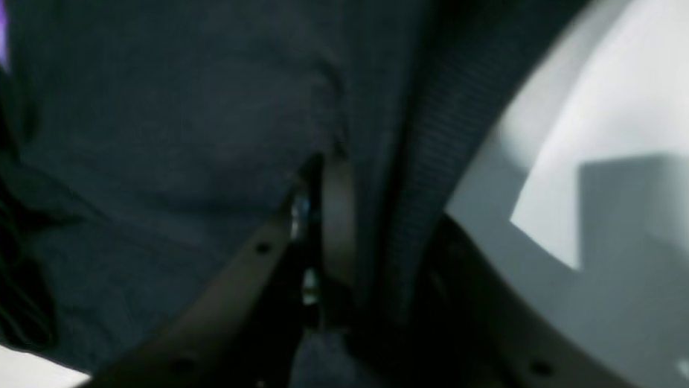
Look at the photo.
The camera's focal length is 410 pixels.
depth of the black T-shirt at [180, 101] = 15.5 cm
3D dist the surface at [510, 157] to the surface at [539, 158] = 0.7 cm
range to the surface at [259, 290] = 7.2 cm
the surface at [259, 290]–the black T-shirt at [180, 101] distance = 10.8 cm
